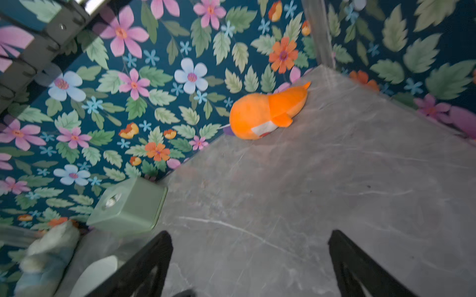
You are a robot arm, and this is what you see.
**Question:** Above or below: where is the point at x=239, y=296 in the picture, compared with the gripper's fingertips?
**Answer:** below

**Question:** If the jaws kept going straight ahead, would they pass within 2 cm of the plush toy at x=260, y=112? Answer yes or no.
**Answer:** no

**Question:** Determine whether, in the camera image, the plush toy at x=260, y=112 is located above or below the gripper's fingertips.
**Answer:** above

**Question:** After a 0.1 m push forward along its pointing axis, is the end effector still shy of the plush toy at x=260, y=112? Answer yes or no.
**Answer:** yes

